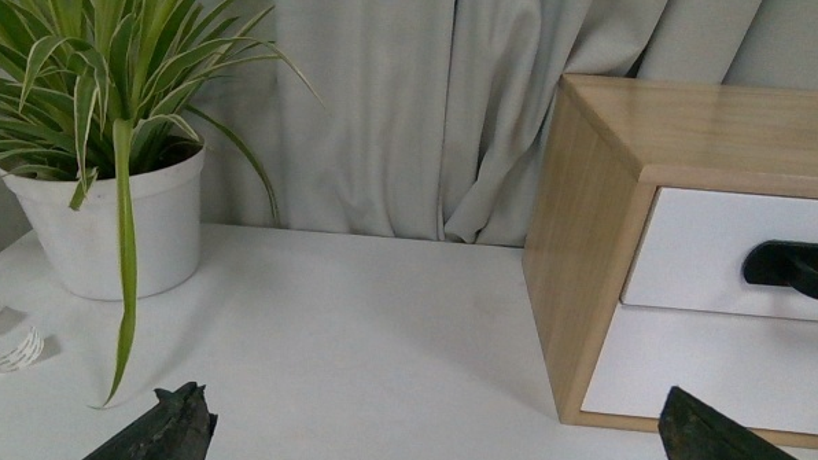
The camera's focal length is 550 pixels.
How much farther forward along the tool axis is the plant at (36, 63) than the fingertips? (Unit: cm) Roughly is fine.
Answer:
25 cm.
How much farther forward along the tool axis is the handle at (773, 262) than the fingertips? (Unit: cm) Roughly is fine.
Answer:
20 cm.
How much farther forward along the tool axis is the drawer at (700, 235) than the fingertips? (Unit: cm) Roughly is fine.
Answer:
21 cm.
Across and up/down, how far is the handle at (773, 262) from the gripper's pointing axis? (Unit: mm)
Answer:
Right by 219 mm, down by 71 mm.
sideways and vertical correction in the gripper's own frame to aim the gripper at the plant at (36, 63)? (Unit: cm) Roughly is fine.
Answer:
Left by 20 cm, up by 3 cm.
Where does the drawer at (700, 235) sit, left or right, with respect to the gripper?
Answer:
Right.
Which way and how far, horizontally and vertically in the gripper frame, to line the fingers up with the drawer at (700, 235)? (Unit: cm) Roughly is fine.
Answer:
Right by 18 cm, down by 6 cm.
